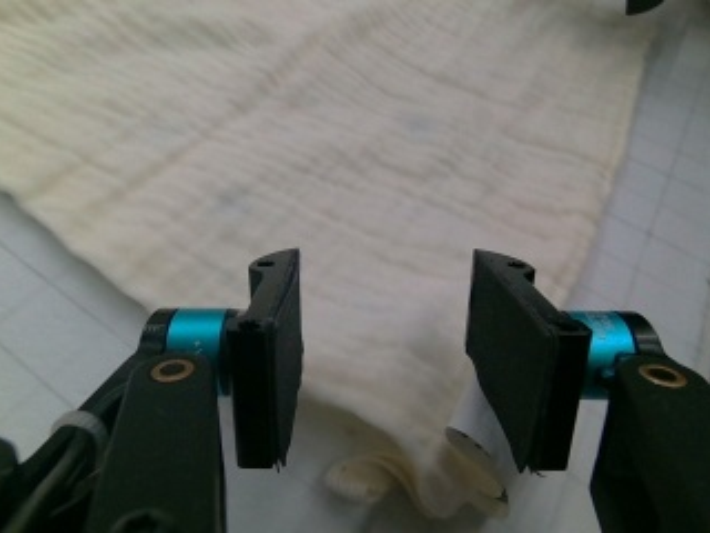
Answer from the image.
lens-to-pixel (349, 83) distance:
20.8 cm
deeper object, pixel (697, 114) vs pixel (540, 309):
Pixel (697, 114)
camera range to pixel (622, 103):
22.6 cm
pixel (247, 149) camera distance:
17.5 cm
